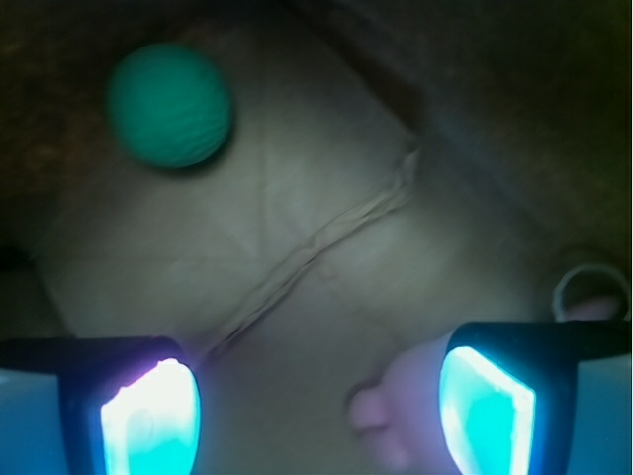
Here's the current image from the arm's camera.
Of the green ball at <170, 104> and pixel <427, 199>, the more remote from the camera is pixel <427, 199>.
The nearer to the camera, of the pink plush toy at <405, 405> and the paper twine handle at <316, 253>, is the pink plush toy.
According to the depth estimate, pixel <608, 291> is 0.111 metres from the camera.
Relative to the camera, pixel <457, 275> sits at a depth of 0.130 metres.
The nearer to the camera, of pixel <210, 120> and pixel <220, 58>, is pixel <210, 120>.
